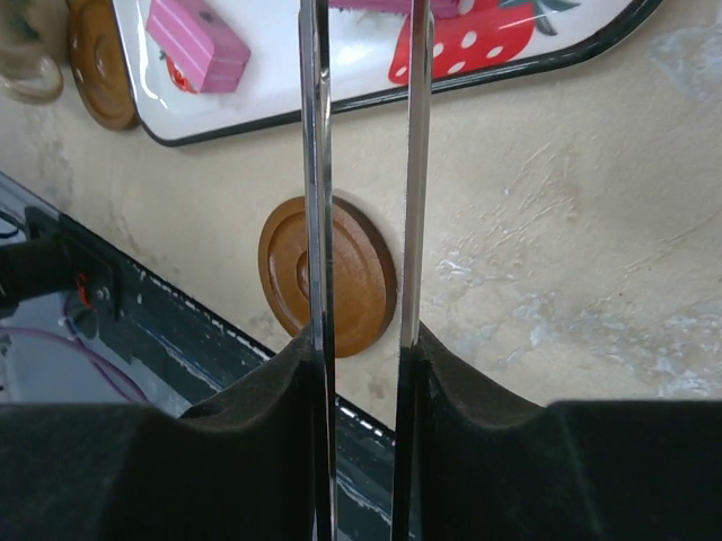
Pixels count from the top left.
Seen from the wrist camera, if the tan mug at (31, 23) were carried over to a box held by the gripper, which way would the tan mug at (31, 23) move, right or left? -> right
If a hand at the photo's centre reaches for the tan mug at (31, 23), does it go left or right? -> left
